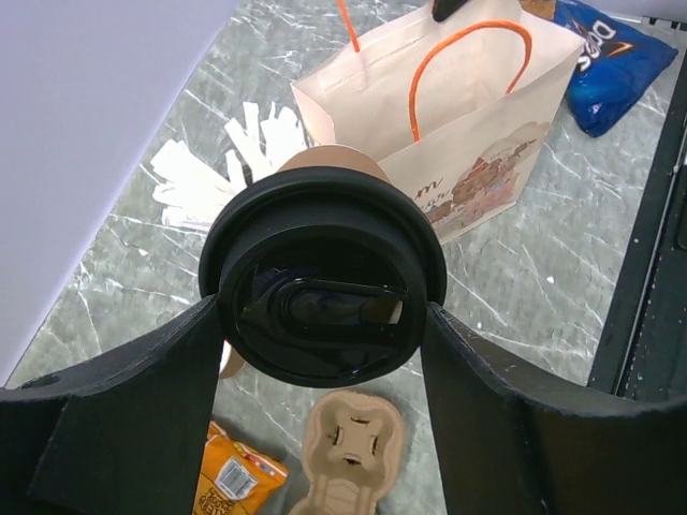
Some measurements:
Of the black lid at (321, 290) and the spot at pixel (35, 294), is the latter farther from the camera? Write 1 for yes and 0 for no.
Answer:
1
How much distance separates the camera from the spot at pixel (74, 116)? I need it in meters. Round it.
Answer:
0.56 meters
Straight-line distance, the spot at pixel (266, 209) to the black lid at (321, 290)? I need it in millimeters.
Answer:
31 millimeters
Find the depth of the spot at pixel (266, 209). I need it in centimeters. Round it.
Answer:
13 centimeters
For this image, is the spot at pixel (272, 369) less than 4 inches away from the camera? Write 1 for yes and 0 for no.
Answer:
0
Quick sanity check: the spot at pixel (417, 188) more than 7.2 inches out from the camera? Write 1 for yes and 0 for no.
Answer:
1
